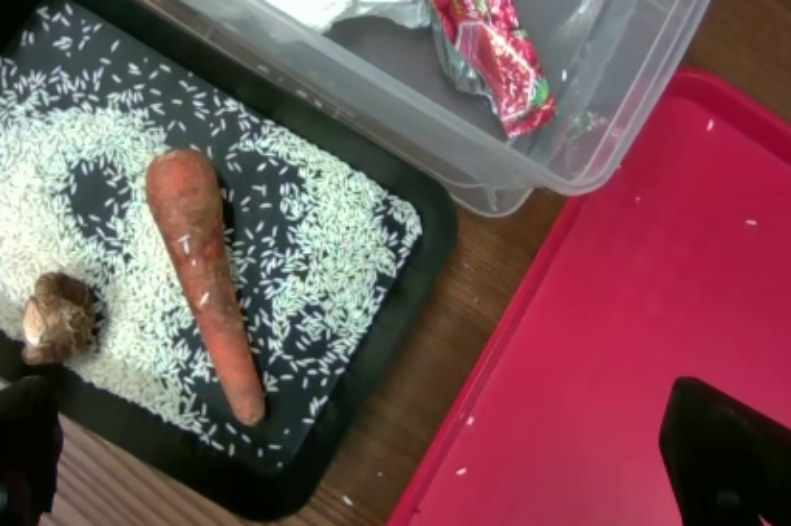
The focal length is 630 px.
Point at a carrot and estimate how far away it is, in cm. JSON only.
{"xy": [183, 189], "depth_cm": 30.5}
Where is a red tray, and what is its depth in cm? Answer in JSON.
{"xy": [742, 271], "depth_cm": 37.5}
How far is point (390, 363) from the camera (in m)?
0.35
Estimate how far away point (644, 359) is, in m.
0.36
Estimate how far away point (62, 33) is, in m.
0.34
